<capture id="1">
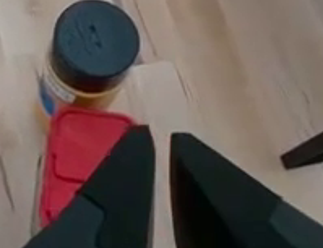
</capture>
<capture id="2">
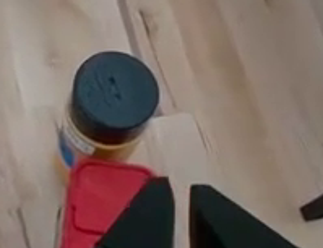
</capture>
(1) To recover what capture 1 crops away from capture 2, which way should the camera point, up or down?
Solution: Up
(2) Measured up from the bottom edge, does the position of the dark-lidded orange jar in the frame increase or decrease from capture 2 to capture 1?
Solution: Increase
